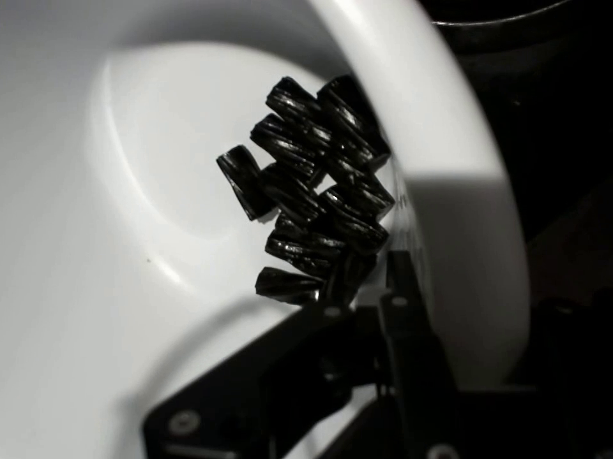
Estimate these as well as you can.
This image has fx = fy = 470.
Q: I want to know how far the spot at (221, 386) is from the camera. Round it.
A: approximately 0.09 m
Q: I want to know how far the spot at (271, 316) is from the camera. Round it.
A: approximately 0.24 m
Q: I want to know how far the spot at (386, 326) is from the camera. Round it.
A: approximately 0.11 m
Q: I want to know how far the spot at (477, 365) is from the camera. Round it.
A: approximately 0.11 m
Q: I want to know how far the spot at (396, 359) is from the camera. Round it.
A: approximately 0.09 m
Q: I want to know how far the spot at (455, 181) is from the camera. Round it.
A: approximately 0.10 m
